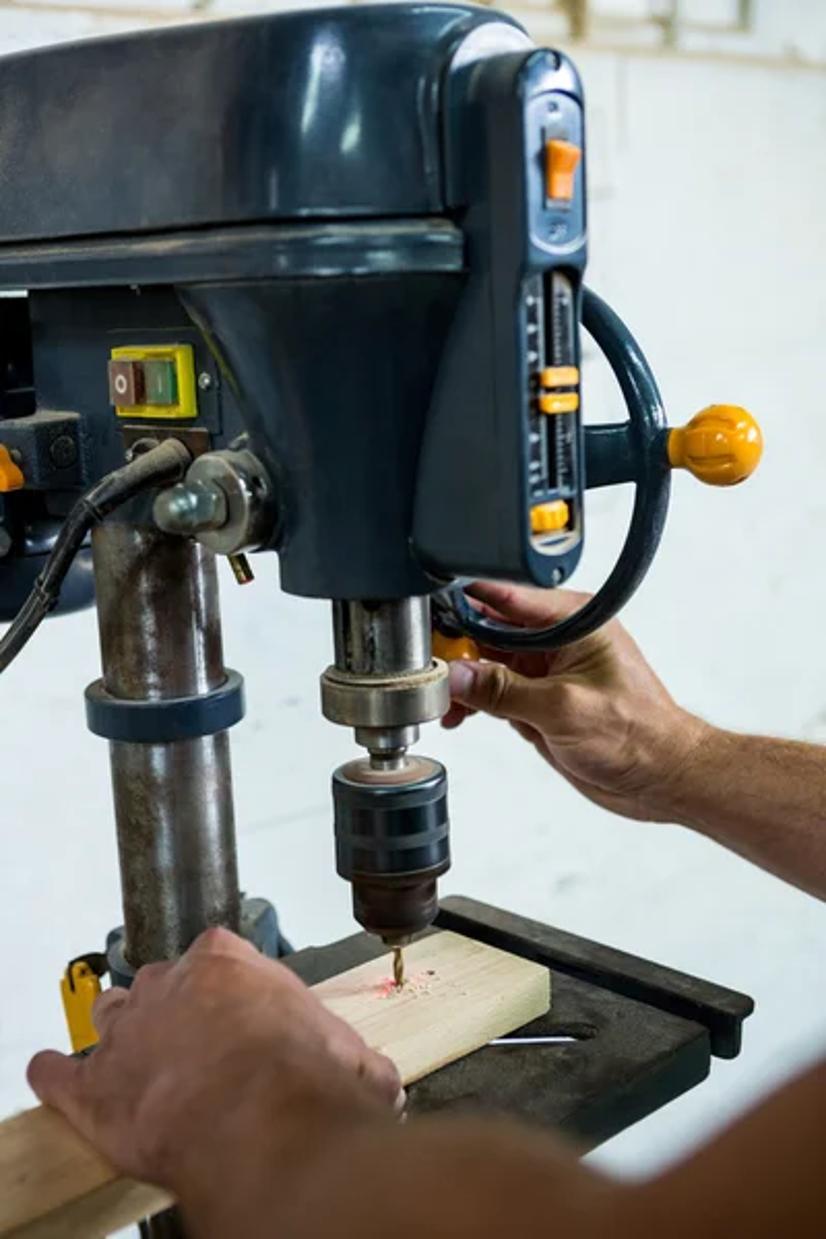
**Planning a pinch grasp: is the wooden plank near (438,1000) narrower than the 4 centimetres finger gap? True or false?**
false

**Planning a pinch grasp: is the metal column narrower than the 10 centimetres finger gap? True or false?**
true

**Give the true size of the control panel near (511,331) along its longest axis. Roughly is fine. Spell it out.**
twenty-two centimetres

